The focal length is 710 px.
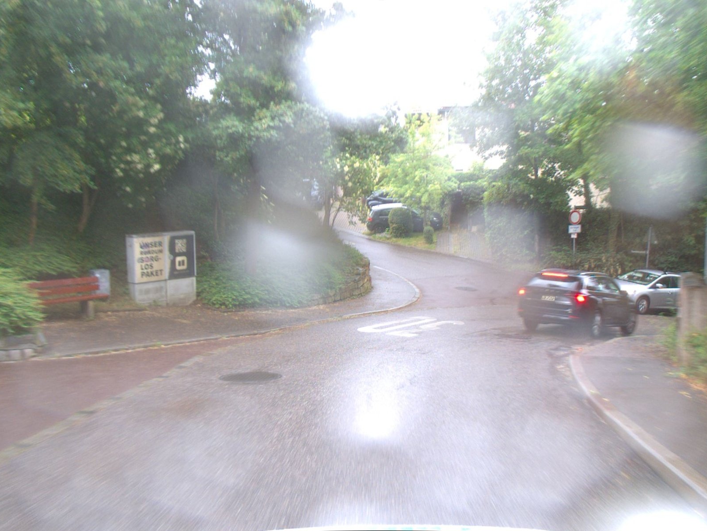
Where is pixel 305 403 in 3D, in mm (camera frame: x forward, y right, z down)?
(7676, -515, 1405)

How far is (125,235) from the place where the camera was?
59.0 ft

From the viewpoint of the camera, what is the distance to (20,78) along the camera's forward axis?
13924mm

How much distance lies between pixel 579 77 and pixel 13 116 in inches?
366

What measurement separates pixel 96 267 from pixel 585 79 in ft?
36.5

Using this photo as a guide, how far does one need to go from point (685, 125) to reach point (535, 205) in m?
21.4

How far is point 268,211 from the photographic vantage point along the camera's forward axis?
808 inches

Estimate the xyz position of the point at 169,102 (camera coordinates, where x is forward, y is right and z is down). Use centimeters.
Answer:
(1490, -381, -321)

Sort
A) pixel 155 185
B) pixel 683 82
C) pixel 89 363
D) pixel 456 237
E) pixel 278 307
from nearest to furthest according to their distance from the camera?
pixel 683 82 < pixel 89 363 < pixel 155 185 < pixel 278 307 < pixel 456 237

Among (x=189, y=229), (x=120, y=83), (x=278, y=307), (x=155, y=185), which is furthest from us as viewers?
(x=189, y=229)

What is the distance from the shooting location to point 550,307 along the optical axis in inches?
614

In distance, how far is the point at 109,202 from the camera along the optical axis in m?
18.6

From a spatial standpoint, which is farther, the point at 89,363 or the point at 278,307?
the point at 278,307

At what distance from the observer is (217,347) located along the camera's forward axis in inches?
474

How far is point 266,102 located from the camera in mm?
14672

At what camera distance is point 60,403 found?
25.1ft

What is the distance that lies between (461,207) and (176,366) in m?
32.2

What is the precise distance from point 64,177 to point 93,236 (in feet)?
11.8

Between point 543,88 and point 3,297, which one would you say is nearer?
point 543,88

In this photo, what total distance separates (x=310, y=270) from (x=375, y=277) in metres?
7.29

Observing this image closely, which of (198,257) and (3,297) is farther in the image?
(198,257)

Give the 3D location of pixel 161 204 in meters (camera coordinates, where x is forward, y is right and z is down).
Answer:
(19.79, -5.26, -1.60)

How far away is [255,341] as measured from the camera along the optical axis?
13.0 m
